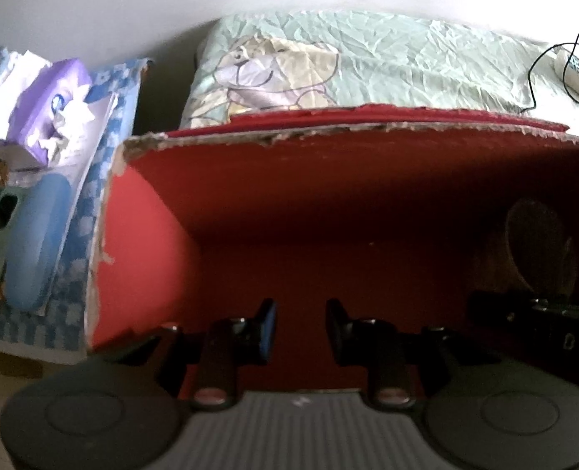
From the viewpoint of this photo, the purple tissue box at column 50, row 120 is 11.4 inches away.
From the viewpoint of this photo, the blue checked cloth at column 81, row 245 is 10.4 inches away.
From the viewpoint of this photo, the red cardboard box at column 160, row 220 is 6.3 inches away.
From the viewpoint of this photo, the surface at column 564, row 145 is 5.0 inches away.
